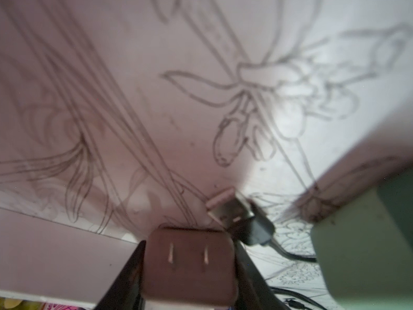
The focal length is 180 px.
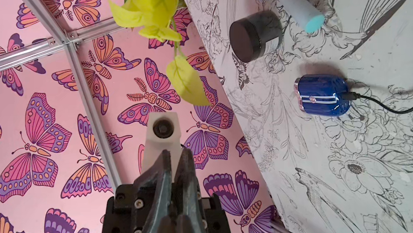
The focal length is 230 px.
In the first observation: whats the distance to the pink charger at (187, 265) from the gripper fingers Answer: Close to 2.0 cm.
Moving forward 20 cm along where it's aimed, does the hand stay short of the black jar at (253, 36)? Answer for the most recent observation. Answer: yep
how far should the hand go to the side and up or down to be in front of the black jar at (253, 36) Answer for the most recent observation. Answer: Roughly 12.4 cm to the right and 0.1 cm up.
